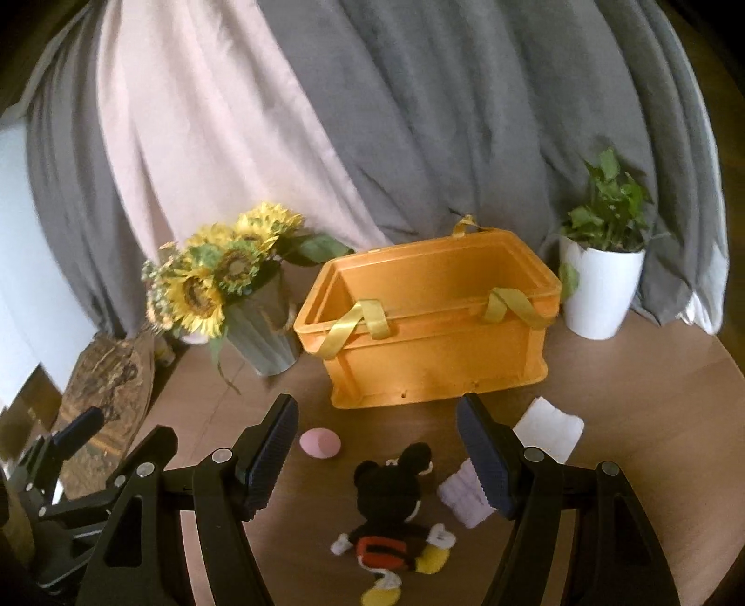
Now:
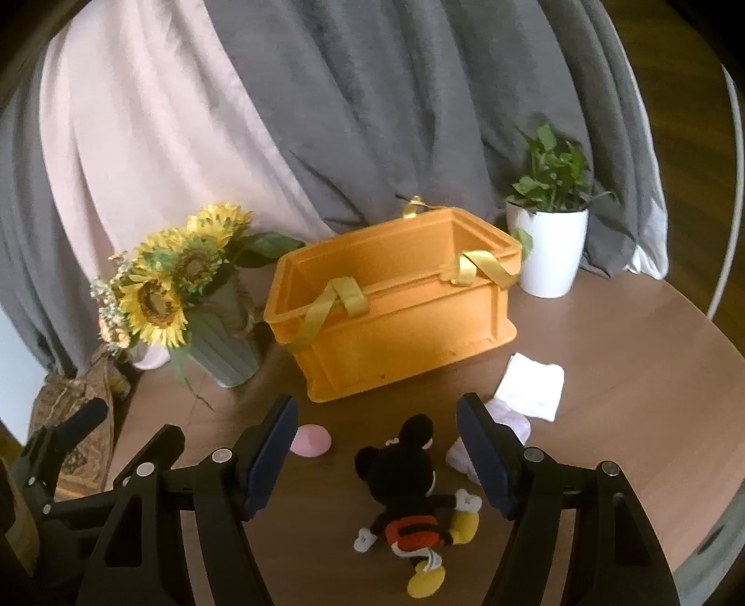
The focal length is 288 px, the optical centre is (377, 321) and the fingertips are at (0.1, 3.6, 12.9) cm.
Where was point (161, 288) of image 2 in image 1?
[203, 285]
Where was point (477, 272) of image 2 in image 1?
[506, 311]
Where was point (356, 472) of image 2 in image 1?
[353, 481]
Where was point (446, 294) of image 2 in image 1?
[474, 328]
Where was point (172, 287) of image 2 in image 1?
[213, 285]
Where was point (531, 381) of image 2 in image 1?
[548, 427]
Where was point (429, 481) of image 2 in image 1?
[411, 508]
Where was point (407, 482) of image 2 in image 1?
[390, 504]
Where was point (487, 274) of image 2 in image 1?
[517, 314]
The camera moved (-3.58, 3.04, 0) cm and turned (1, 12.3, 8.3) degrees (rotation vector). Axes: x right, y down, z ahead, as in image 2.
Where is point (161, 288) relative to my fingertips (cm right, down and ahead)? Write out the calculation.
In image 1: (203, 285)
Lens distortion: too large to triangulate
Depth by eye ≈ 24.0 cm
Right of the camera ≈ -22.9 cm
Down from the camera ≈ -3.4 cm
Offset = (right, down, depth) - fingertips = (-22.9, -3.4, 24.0) - (0.1, 3.6, 12.9) = (-23.0, -7.0, 11.1) cm
Would closing now pinch that exact spot? no
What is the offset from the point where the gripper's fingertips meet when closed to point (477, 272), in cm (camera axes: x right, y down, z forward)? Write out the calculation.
In image 1: (506, 311)
Lens distortion: too large to triangulate
Depth by eye ≈ 27.7 cm
Right of the camera ≈ 10.1 cm
Down from the camera ≈ -4.9 cm
Offset = (right, down, depth) - fingertips = (10.1, -4.9, 27.7) - (0.1, 3.6, 12.9) = (10.0, -8.5, 14.8) cm
Would closing now pinch that exact spot? no
